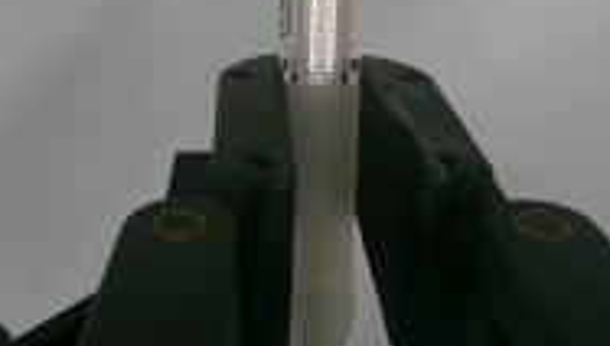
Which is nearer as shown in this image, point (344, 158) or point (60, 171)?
point (344, 158)

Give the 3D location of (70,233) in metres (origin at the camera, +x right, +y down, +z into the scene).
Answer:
(-0.060, 0.015, 0.180)

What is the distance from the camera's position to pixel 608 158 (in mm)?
200

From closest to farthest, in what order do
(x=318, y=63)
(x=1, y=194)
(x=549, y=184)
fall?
(x=318, y=63), (x=1, y=194), (x=549, y=184)

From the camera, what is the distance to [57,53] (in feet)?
0.569

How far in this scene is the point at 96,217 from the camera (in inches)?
7.11

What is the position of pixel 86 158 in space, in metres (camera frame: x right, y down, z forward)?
(-0.056, -0.004, 0.178)

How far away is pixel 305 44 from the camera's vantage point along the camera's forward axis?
0.095 m

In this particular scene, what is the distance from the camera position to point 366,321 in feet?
0.640

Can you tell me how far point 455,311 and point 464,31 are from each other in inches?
4.70

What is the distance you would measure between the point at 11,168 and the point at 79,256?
2.8 centimetres

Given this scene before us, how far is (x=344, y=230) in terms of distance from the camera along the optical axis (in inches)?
4.01

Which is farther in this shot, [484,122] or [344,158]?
[484,122]

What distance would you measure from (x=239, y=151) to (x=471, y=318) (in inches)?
1.28

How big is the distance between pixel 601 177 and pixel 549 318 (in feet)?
0.486

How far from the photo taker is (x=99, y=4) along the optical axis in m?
0.173

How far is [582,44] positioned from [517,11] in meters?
0.021

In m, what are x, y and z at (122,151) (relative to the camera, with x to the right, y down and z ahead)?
(-0.047, -0.006, 0.179)

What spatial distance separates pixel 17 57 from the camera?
17.2cm

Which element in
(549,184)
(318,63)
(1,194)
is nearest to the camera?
(318,63)

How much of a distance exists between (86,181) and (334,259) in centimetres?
9.8

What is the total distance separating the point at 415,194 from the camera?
85 mm
